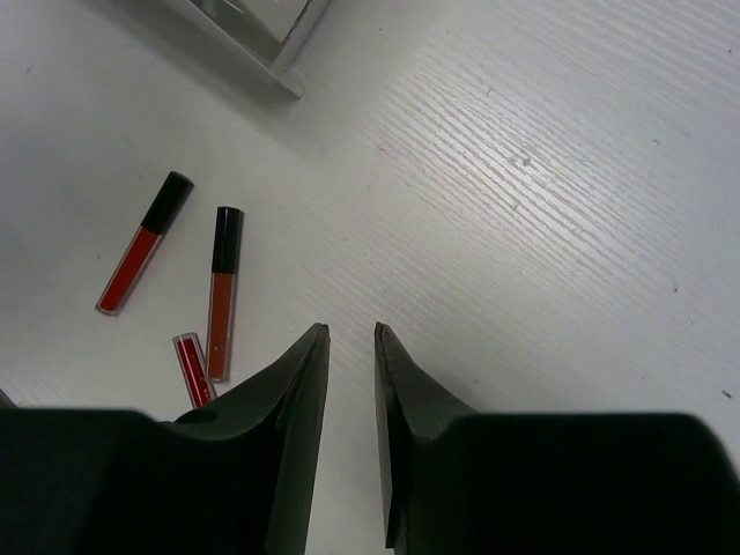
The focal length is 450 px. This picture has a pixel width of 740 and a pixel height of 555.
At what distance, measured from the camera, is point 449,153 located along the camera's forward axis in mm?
235

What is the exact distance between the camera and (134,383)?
0.30m

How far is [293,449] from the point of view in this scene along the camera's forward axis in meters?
0.11

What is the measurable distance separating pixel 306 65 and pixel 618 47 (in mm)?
159

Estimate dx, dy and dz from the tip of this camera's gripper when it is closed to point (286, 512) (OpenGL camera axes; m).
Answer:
(-0.013, -0.035, 0.049)

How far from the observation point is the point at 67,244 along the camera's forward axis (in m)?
0.31

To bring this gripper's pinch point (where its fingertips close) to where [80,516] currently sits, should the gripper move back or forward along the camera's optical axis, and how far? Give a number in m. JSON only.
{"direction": "back", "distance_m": 0.114}

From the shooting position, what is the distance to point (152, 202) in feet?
0.94

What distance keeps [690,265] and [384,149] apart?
0.16 meters

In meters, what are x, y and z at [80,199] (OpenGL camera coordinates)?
(-0.197, 0.058, -0.305)

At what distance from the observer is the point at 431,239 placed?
238 millimetres

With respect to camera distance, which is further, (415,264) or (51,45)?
(51,45)

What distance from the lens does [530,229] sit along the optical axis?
0.22 metres

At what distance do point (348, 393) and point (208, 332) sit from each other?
0.304 feet

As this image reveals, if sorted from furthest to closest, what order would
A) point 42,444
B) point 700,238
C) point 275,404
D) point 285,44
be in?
1. point 285,44
2. point 700,238
3. point 275,404
4. point 42,444

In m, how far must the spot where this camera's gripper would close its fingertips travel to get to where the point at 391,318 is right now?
0.10

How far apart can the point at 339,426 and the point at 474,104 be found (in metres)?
0.19

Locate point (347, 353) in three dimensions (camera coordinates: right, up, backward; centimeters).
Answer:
(-1.3, -3.8, -25.3)

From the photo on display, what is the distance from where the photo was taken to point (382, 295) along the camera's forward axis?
0.810 ft

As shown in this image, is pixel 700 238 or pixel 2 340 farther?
pixel 2 340

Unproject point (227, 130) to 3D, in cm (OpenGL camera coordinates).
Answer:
(-8.6, 9.3, -27.1)

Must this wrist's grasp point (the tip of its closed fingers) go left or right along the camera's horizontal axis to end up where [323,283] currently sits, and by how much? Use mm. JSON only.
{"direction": "left", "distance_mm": 20}

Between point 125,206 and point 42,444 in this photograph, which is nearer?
point 42,444

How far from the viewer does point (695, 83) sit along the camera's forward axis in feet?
0.67

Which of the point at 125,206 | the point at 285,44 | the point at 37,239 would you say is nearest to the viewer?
the point at 285,44

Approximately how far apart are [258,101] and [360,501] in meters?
0.24

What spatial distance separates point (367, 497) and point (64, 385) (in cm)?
22.7
